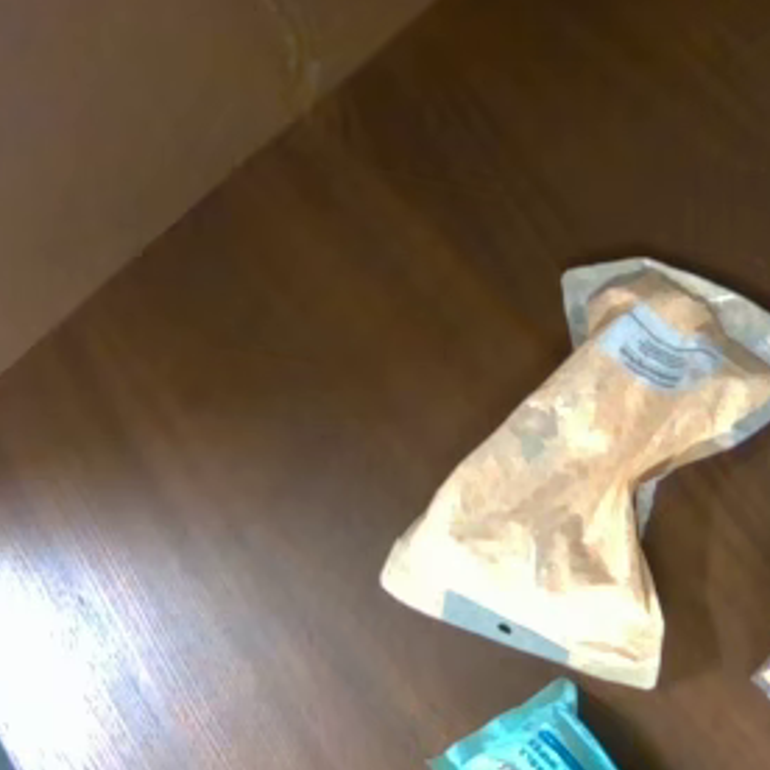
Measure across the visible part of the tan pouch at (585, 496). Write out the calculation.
Actual span: about 21.3 cm
Opposite edges: (509, 642), (701, 279)
Span in pixels = sqrt((701 - 509)^2 + (642 - 279)^2) = 411 px
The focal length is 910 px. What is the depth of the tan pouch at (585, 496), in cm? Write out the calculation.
Depth = focal length * actual span / span in pixels = 910 * 21.3 / 411 = 47.2 cm
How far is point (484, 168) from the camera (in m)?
0.534
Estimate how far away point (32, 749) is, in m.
0.509
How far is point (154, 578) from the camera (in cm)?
51.7
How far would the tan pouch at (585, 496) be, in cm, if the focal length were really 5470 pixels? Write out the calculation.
Depth = focal length * actual span / span in pixels = 5470 * 21.3 / 411 = 283.5 cm
